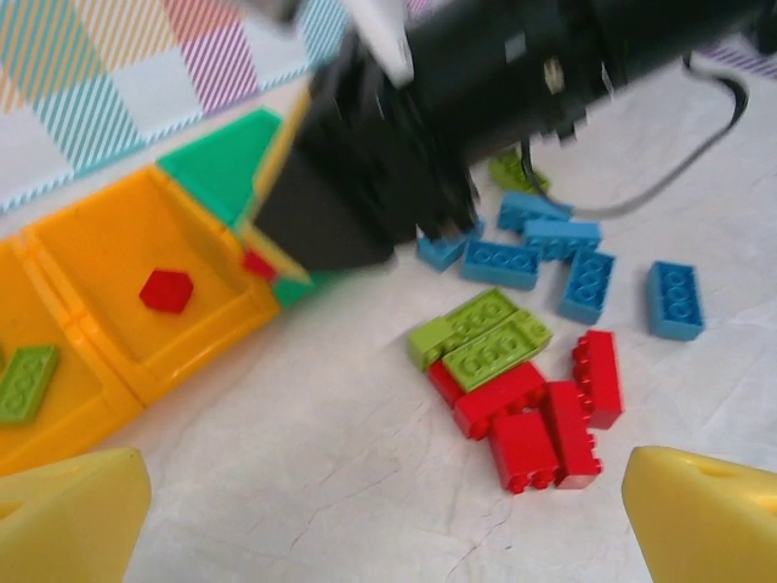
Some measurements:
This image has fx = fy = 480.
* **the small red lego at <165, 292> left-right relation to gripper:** left
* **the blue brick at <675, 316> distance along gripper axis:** 0.252 meters
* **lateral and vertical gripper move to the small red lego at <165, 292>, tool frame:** left by 0.183 meters; down by 0.103 meters
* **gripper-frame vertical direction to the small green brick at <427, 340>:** down
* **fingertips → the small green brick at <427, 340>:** 0.262 meters
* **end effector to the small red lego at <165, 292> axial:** 0.294 meters
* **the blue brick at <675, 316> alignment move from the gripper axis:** right by 0.227 meters; down by 0.104 meters
